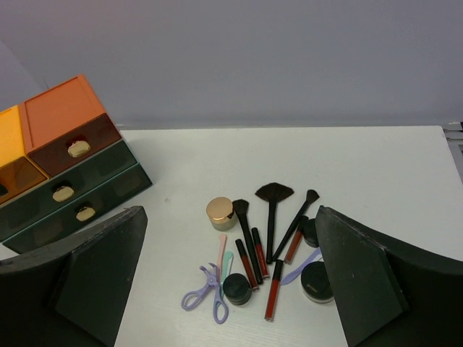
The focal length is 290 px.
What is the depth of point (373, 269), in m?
0.088
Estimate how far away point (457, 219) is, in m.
0.505
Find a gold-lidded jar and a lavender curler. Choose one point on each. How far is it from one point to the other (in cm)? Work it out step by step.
Gold-lidded jar: at (221, 211), depth ~ 57.2 cm
Lavender curler: at (211, 279), depth ~ 52.6 cm
Difference in the image plane ~ 12.1 cm
Depth difference = 57.2 - 52.6 = 4.6 cm
Straight-line distance = sqrt(difference in the image plane**2 + depth difference**2) = sqrt(12.1**2 + 4.6**2) = 12.9 cm
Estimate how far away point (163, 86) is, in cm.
79.5
